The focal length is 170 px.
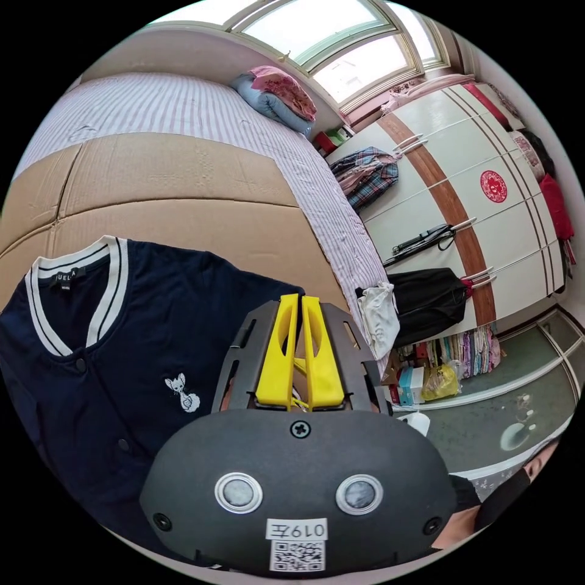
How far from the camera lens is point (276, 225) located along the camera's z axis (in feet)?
1.88

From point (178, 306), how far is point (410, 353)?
10.830ft

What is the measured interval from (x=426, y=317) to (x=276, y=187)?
7.049 feet

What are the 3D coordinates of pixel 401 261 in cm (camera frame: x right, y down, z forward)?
(140.7, -46.0, 198.5)

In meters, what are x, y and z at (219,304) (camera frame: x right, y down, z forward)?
(-0.161, 0.018, 0.343)

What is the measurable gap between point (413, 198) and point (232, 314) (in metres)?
2.43

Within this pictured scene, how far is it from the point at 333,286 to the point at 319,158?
1407 millimetres

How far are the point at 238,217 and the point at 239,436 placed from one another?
1.731ft

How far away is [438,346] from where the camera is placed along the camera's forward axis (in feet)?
6.59

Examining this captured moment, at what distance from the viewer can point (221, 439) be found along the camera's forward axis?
1.70 inches

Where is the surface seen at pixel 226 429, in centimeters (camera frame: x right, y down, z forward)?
(-2.4, 4.7, 4.6)

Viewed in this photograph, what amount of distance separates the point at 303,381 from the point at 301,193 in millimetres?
889

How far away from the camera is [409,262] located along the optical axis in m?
1.93

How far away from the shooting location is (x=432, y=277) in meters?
1.66

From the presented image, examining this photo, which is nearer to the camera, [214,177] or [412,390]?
[214,177]

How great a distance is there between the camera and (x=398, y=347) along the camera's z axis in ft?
6.66

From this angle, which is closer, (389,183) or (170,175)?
(170,175)

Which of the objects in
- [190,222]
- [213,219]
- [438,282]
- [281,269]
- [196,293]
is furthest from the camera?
[438,282]

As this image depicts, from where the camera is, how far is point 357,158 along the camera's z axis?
1.73m

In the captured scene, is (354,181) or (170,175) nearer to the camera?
(170,175)

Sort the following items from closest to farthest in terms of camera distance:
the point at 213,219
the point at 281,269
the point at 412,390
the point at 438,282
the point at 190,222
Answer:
the point at 190,222 → the point at 213,219 → the point at 281,269 → the point at 438,282 → the point at 412,390

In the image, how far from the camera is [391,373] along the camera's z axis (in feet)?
7.38

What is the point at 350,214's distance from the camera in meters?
1.24
